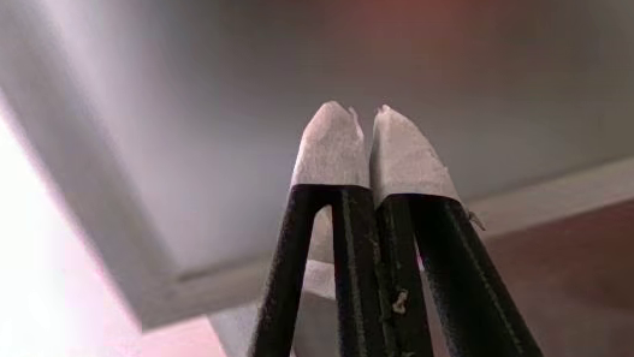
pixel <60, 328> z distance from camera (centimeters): 126.6
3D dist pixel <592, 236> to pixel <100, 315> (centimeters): 82.5
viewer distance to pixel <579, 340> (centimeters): 74.4
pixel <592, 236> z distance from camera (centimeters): 62.5
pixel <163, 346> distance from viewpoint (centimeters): 125.9
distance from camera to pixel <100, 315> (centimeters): 121.5
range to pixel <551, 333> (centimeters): 74.0
